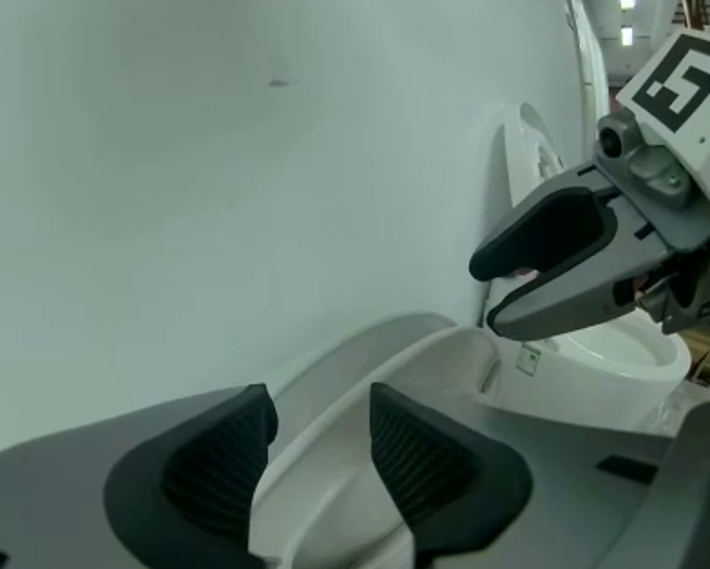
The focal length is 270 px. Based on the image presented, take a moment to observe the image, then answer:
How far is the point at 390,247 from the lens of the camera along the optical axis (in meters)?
0.525

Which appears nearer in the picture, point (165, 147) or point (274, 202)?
point (165, 147)

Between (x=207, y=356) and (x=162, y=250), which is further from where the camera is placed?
(x=207, y=356)

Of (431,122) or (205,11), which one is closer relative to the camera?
(205,11)

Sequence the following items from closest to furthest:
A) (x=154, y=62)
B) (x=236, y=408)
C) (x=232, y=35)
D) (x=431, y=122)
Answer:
1. (x=236, y=408)
2. (x=154, y=62)
3. (x=232, y=35)
4. (x=431, y=122)

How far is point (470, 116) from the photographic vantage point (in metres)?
0.603

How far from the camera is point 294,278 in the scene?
402 millimetres

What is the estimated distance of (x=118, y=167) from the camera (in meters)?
0.212

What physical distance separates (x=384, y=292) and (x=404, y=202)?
183mm

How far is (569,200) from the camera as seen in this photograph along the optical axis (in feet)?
0.512

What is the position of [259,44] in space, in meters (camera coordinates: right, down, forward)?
(-0.115, -0.308, 0.259)

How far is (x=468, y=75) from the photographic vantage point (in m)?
0.560

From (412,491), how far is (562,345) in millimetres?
830

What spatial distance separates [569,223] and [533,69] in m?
1.274

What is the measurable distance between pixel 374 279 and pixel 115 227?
16.54 inches

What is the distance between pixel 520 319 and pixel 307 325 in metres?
0.349

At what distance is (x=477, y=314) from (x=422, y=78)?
731mm

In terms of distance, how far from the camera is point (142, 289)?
268 millimetres

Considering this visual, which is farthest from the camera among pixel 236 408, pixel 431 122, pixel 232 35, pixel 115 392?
pixel 431 122

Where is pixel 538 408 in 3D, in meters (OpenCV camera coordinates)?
(0.595, 0.407, 0.793)

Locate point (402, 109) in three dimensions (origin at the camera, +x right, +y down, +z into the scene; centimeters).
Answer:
(9.7, -32.2, 45.0)

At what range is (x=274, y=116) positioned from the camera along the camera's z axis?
307 millimetres

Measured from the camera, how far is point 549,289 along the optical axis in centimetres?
13.2
